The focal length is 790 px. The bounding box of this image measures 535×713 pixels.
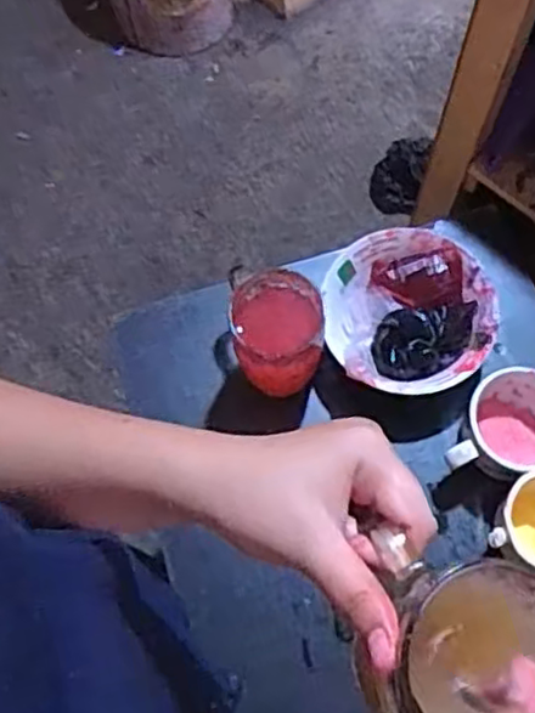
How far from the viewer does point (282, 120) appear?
1.68m

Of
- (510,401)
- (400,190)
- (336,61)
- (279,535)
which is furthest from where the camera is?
(336,61)

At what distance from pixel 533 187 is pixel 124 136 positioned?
3.683 feet

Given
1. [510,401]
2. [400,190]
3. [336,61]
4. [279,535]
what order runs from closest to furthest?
[279,535]
[510,401]
[400,190]
[336,61]

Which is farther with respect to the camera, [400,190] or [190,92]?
[190,92]

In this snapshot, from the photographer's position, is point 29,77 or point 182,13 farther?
point 29,77

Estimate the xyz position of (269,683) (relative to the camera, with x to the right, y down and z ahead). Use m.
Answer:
(0.005, 0.255, 0.671)

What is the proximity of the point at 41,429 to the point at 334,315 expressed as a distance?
1.150 feet

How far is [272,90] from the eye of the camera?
169.7 cm

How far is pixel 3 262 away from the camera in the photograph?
63.83 inches

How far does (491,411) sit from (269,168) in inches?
41.85

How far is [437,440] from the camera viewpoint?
2.292 feet

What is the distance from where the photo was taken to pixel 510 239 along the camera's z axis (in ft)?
3.16

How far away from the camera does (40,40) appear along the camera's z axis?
6.027ft

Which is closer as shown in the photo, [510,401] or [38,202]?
[510,401]

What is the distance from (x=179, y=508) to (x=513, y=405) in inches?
16.00

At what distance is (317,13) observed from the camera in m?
1.70

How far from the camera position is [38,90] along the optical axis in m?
1.76

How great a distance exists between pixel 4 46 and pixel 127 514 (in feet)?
5.76

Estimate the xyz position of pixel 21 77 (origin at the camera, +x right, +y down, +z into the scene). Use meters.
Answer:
(-0.550, -0.633, 1.802)

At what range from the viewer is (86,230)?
1.66 meters

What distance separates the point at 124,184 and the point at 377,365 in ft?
3.74

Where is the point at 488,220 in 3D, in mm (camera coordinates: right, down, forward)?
(279, -172, 965)
